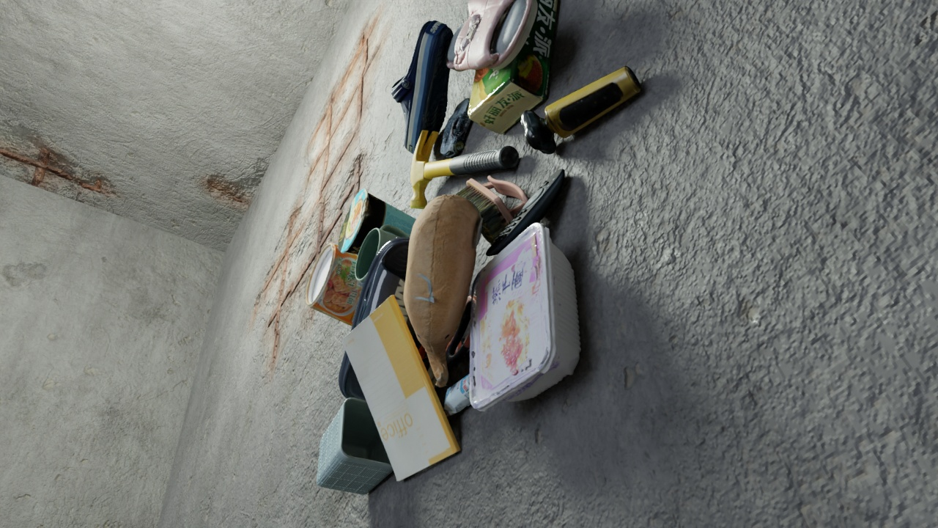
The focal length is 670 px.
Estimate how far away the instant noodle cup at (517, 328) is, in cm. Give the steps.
Opposite edges: (529, 226), (529, 399)
Actual size across the line of sight ≈ 17.9 cm
Size in the image = 399 - 226 = 173 px
Distance from the camera = focal length * actual size / size in the image = 670 * 17.9 / 173 = 69.3 cm
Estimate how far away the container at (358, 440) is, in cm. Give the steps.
Opposite edges: (354, 399), (354, 493)
Actual size across the line of sight ≈ 13.2 cm
Size in the image = 493 - 399 = 94 px
Distance from the camera = focal length * actual size / size in the image = 670 * 13.2 / 94 = 94.1 cm
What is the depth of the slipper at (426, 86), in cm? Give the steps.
Opposite edges: (426, 22), (414, 151)
Actual size across the line of sight ≈ 21.7 cm
Size in the image = sqrt((426 - 414)^2 + (151 - 22)^2) = 130 px
Distance from the camera = focal length * actual size / size in the image = 670 * 21.7 / 130 = 111.8 cm
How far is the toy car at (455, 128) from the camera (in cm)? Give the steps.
Opposite edges: (466, 98), (447, 158)
Actual size across the line of sight ≈ 10.4 cm
Size in the image = sqrt((466 - 447)^2 + (158 - 98)^2) = 63 px
Distance from the camera = focal length * actual size / size in the image = 670 * 10.4 / 63 = 110.6 cm
